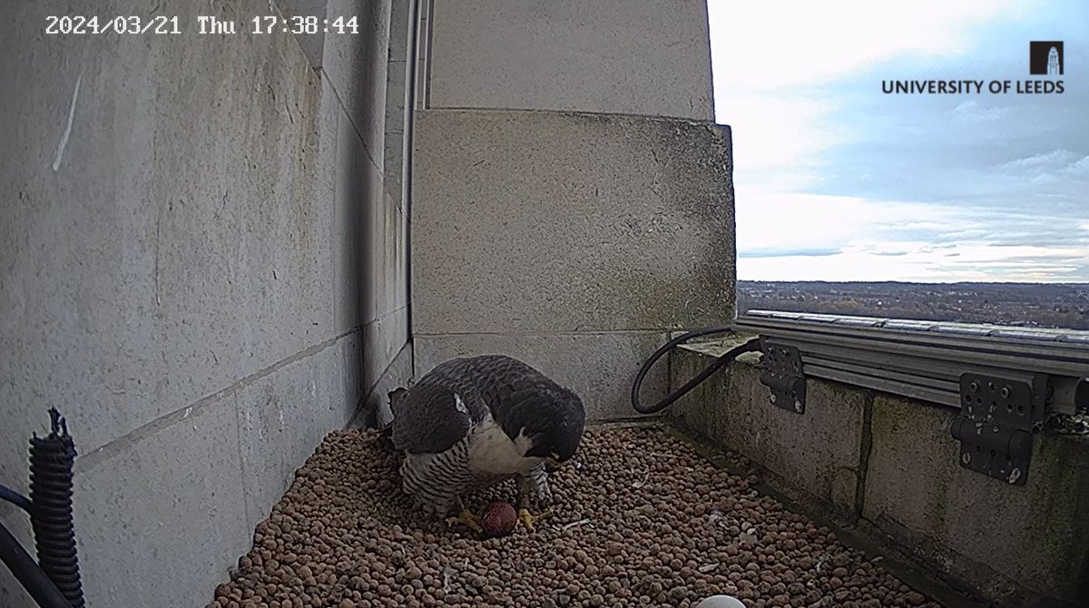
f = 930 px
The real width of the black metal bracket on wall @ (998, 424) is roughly 0.1 metres.
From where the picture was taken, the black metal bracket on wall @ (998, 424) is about 1.3 metres away.
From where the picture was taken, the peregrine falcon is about 1.6 metres away.
